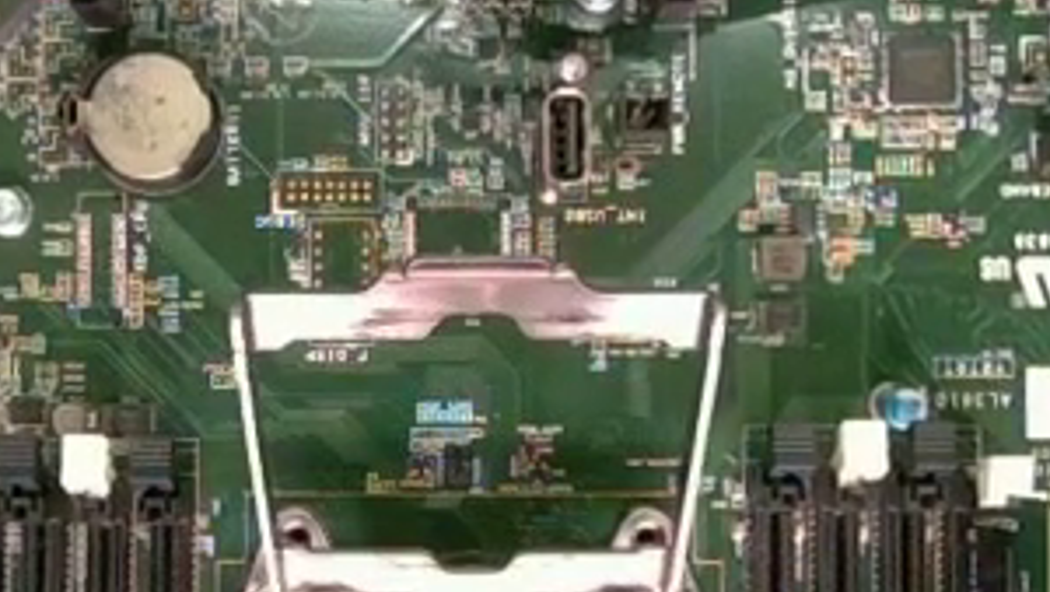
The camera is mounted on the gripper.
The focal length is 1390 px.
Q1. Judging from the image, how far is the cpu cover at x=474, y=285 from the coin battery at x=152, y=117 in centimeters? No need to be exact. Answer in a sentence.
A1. The segment joining the cpu cover at x=474, y=285 and the coin battery at x=152, y=117 has a length of 6 centimetres.

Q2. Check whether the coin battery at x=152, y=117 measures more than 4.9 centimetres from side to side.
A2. No.

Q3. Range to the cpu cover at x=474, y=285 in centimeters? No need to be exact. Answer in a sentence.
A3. Along the camera's viewing axis, the cpu cover at x=474, y=285 is 22 centimetres out.

